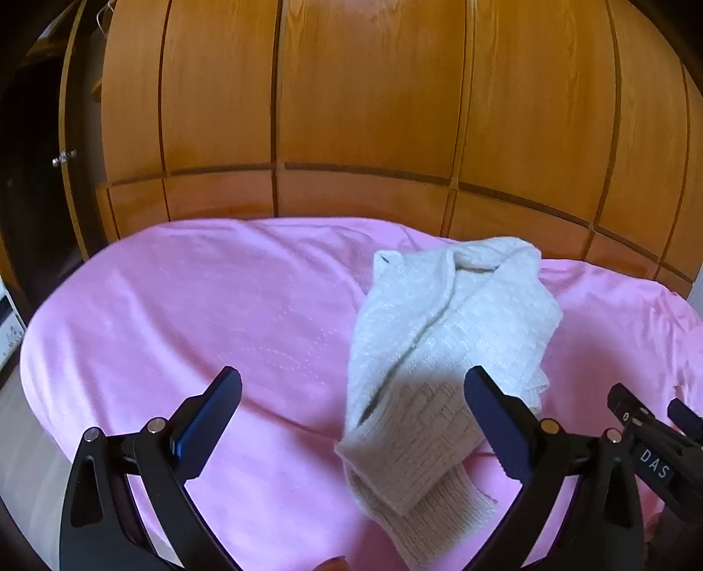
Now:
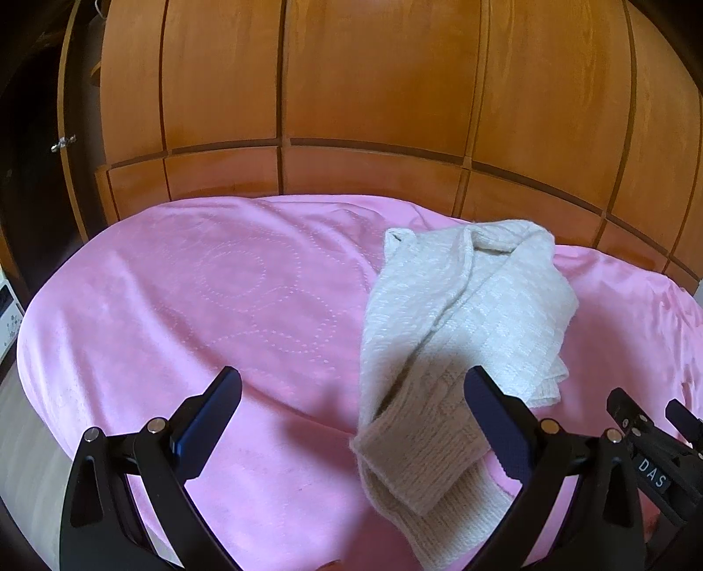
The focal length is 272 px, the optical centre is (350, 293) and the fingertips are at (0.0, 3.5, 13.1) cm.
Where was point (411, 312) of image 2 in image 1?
[394, 331]
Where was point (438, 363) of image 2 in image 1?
[417, 377]
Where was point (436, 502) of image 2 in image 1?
[416, 503]
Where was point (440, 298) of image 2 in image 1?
[421, 317]
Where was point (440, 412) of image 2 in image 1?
[420, 421]
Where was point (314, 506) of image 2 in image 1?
[306, 506]
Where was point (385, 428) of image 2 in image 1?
[366, 434]
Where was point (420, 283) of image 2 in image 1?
[406, 303]
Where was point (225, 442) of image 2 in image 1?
[223, 448]
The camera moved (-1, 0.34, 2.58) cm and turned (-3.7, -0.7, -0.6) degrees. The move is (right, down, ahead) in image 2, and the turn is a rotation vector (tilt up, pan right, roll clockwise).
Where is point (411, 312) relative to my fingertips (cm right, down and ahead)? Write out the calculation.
Same point in image 1: (394, 331)
Lens distortion: small
Without the rotation = (394, 331) rotated by (3.7, 0.7, 0.6) degrees = (397, 314)
Disparity in x = 397 − 411 = -14 px
Pixels from centre = 397 − 350 = 47 px
Depth = (focal length × move right − pixels from centre × move ahead) ÷ disparity = (272 × (-1) − 47 × 2.58) ÷ (-14) = (-272 − 121.26) ÷ (-14) = -393.26 ÷ (-14) = 28.1 cm
Right of the camera = (x − centre x) × depth ÷ focal length = (411 − 350) × 28.1 ÷ 272 = 6.3 cm
Down from the camera = (y − centre y) × depth ÷ focal length = (312 − 293) × 28.1 ÷ 272 = 2.0 cm
Offset = (right, down, depth) − fingertips = (6.3, 2.0, 28.1) − (0.0, 3.5, 13.1) = (6.3, -1.5, 15.0) cm
Between the fingers? no
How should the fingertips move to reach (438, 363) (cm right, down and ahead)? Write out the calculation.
Same point in image 1: (417, 377)
Lens distortion: too large to triangulate
Depth ≈ 21.8 cm
Right of the camera ≈ 7.5 cm
Down from the camera ≈ 6.0 cm
Offset = (right, down, depth) − fingertips = (7.5, 6.0, 21.8) − (0.0, 3.5, 13.1) = (7.5, 2.5, 8.7) cm
Between the fingers? no
